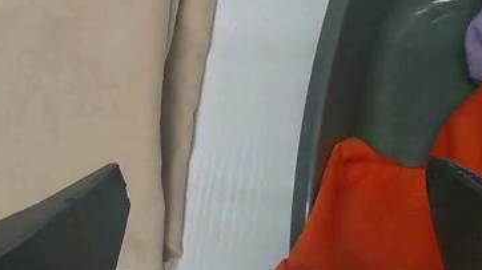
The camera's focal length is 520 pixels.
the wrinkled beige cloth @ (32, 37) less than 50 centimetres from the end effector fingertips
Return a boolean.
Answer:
True
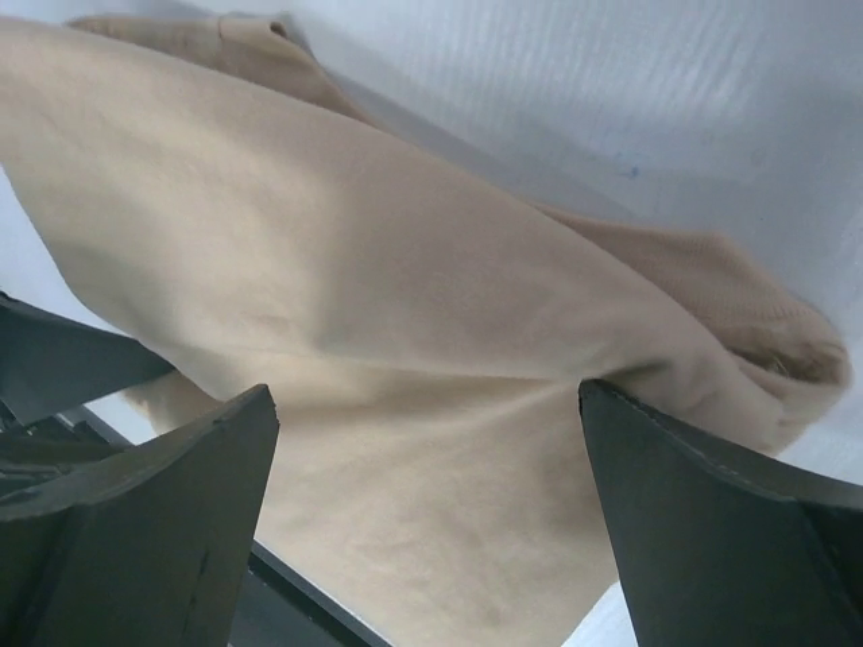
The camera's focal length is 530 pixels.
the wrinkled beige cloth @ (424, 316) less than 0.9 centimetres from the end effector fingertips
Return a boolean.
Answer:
False
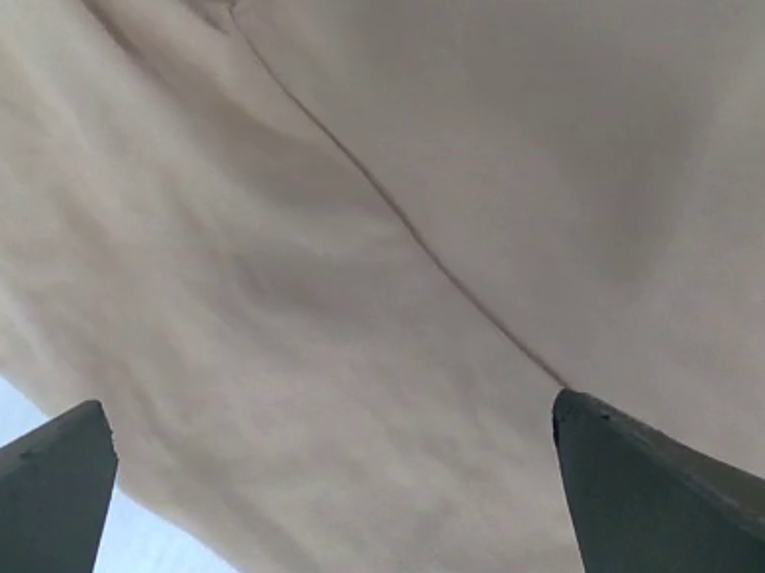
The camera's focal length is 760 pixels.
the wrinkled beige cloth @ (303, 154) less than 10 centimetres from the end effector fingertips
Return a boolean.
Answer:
True
